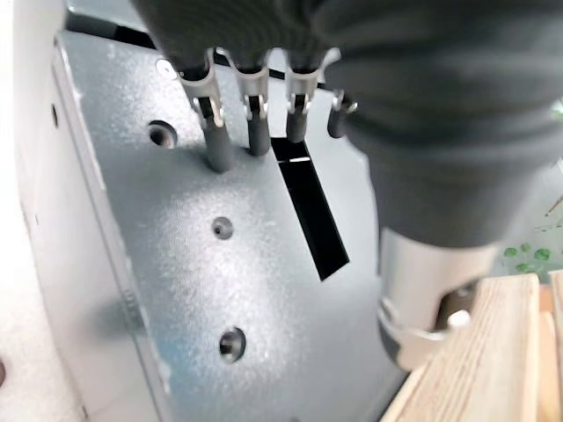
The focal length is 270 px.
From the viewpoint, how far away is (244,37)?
7.1 cm

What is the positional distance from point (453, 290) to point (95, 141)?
5.40 inches

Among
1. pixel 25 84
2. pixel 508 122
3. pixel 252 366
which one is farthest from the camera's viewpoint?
pixel 25 84

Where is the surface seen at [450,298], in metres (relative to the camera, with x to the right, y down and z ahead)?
(0.038, 0.017, 0.064)

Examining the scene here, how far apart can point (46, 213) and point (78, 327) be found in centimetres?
9.8

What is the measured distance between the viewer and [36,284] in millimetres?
399

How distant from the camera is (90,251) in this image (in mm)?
147

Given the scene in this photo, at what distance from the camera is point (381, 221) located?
0.218 ft

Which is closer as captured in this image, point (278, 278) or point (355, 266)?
point (278, 278)

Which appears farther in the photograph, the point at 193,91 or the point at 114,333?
the point at 114,333

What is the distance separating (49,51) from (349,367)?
229 millimetres

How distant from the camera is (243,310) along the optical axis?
0.439 ft

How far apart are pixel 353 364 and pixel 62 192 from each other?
20.5cm

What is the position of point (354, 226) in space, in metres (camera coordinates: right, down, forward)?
(0.050, 0.000, 0.206)

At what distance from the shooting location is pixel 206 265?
128mm

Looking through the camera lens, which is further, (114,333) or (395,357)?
(114,333)

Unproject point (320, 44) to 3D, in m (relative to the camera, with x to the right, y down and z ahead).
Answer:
(0.009, -0.048, 0.072)

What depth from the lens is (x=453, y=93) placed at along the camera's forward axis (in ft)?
0.144

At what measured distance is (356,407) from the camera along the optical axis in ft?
0.547

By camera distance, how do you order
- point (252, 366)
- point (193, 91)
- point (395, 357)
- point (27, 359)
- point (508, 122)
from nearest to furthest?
point (508, 122), point (395, 357), point (193, 91), point (252, 366), point (27, 359)

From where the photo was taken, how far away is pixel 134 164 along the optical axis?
12.0 cm

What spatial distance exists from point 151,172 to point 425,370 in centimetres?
24.2
